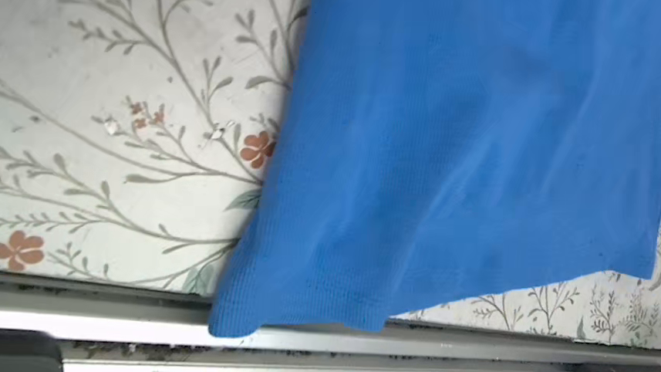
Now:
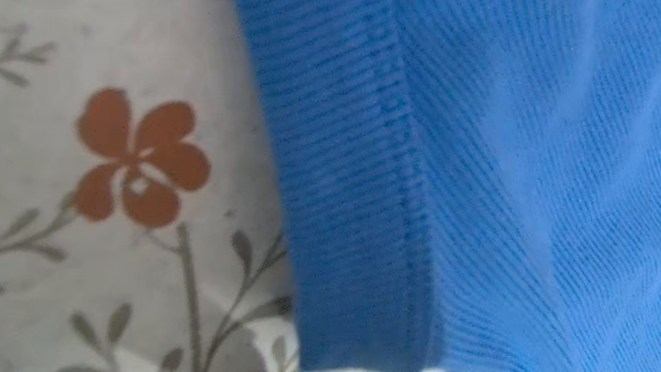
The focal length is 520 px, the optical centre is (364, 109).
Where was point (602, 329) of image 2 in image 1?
[498, 15]
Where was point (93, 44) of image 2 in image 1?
out of view
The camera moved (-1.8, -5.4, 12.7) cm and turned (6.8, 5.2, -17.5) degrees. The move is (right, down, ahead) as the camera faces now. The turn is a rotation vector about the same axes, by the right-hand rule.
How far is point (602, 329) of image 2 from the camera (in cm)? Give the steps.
Same point in image 1: (498, 15)
Lens distortion: small, but non-square pixels can throw off triangulation
Depth by eye ≈ 14.8 cm
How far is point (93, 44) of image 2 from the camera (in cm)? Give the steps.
Same point in image 1: out of view, so can't triangulate
Depth by eye ≈ 6.3 cm
